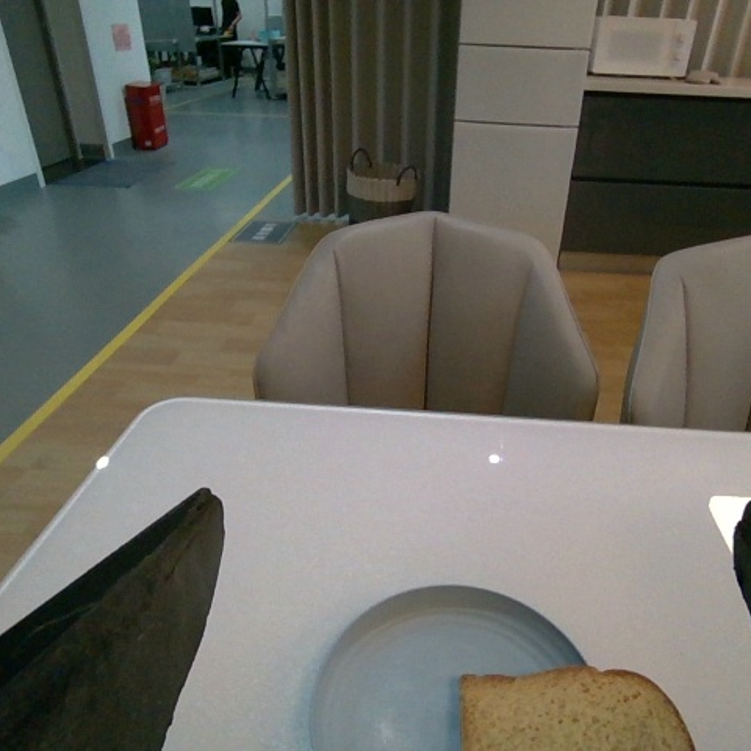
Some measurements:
the 3d offset from hand to the bread in hand frame
Use inches. Answer in a sentence.
It's 3.6 in to the right, 12.0 in down and 6.2 in forward.

the 3d offset from hand to the plate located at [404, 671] in hand frame
Use inches. Answer in a sentence.
It's 0.7 in to the left, 13.4 in down and 8.3 in forward.

